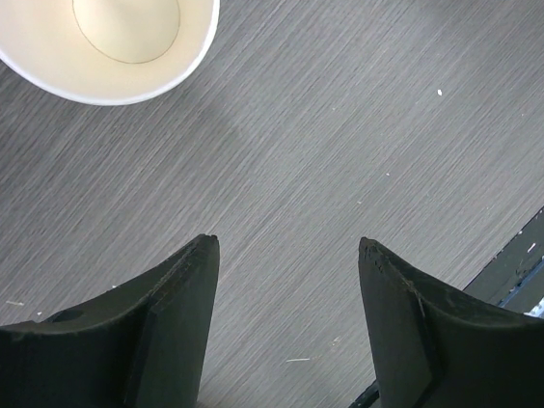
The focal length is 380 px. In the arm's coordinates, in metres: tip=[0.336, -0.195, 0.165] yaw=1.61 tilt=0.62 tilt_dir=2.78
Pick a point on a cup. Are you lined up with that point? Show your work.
Cup: pixel (100, 34)
Where the gripper would land if lowered straight down: (235, 160)
Error right in the image ~ -0.081 m
Error up in the image ~ 0.086 m
Image right, in the arm's axes = (cos(yaw), sin(yaw)) = (cos(1.61), sin(1.61)) = (-0.039, 0.999)
Image up, in the arm's axes = (-sin(yaw), cos(yaw)) = (-0.999, -0.039)
Move = error right * image right + error up * image up = -0.081 * (-0.039, 0.999) + 0.086 * (-0.999, -0.039) = (-0.083, -0.084) m
New position = tip + move = (0.336, -0.195) + (-0.083, -0.084) = (0.253, -0.279) m
Distance to move = sqrt((-0.083)**2 + (-0.084)**2) = 0.118 m
Lined up (within 0.02 m)? 0.118 >= 0.02, so no
